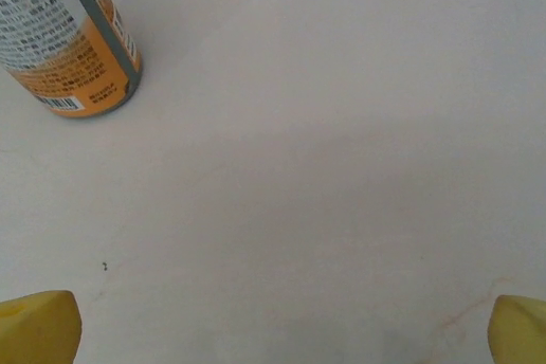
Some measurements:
**Question:** How far is the bottle from my fingertips? In mm, please.
**Answer:** 128mm.

